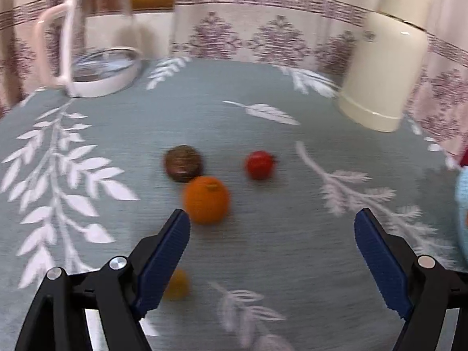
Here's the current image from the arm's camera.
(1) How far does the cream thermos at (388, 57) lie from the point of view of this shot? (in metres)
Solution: 0.326
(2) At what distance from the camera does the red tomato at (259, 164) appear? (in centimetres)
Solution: 24.0
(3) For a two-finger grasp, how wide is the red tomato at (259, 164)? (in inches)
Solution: 1.2
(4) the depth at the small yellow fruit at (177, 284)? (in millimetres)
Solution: 133
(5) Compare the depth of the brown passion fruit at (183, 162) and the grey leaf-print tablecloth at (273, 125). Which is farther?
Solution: grey leaf-print tablecloth
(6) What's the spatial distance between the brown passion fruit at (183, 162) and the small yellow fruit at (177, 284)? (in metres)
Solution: 0.118
